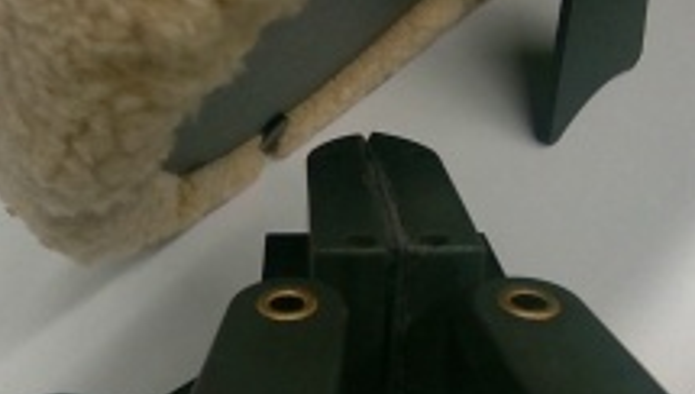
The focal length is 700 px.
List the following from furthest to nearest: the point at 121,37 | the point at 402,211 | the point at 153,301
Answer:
1. the point at 153,301
2. the point at 402,211
3. the point at 121,37

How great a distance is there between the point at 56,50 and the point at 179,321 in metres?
0.09

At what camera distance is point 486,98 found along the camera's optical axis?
202 millimetres

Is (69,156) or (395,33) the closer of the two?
(69,156)

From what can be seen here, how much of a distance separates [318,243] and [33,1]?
4.3 cm

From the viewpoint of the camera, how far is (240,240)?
0.539 ft

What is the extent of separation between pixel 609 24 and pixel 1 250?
16.3cm

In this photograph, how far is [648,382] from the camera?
0.218ft

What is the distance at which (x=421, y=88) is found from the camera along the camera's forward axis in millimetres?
200

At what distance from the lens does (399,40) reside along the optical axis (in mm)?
196

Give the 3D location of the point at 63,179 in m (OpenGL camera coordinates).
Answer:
(-0.036, 0.002, -0.088)

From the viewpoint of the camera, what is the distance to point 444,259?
3.46 inches

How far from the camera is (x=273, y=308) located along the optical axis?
3.18 inches

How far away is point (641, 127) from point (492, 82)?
4.5cm

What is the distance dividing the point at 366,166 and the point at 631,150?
11.4cm

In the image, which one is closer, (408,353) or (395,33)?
(408,353)

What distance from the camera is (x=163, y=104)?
0.266ft

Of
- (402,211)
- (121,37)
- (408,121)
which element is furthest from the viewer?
(408,121)

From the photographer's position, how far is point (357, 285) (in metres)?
0.09

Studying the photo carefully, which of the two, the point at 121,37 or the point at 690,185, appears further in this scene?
the point at 690,185

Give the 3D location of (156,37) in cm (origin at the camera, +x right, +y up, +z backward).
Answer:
(-2.0, 1.7, -7.3)

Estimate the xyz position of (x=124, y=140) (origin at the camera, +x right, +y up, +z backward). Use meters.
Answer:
(-0.027, 0.007, -0.084)
